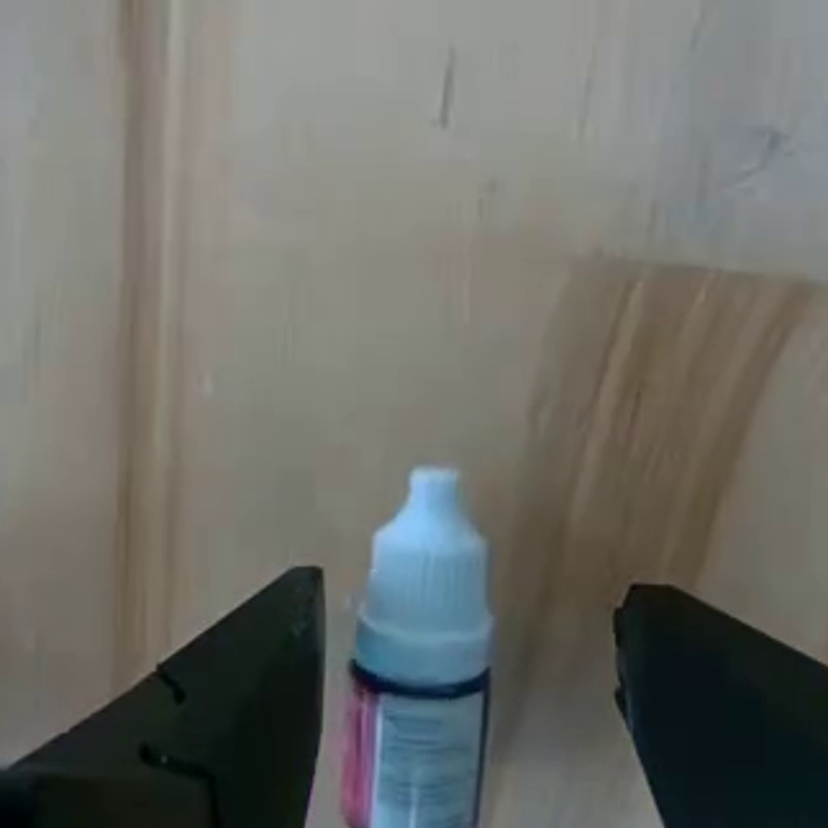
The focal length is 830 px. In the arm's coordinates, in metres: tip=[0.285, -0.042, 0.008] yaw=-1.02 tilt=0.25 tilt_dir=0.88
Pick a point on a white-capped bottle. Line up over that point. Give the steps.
White-capped bottle: pixel (419, 675)
Going straight down, the gripper lands at: (481, 609)
Offset right in the image ≈ -0.008 m
Offset up in the image ≈ -0.006 m
Image right, in the arm's axes = (cos(yaw), sin(yaw)) = (cos(-1.02), sin(-1.02)) = (0.523, -0.852)
Image up, in the arm's axes = (-sin(yaw), cos(yaw)) = (0.852, 0.523)
Move = offset right · image right + offset up · image up = -0.008 · (0.523, -0.852) + (-0.006) · (0.852, 0.523) = (-0.009, 0.004) m
New position = tip + move = (0.285, -0.042) + (-0.009, 0.004) = (0.276, -0.038) m
Distance to move = √((-0.009)² + 0.004²) = 0.010 m
Already lined up (within 0.02 m)? 0.010 < 0.02, so yes
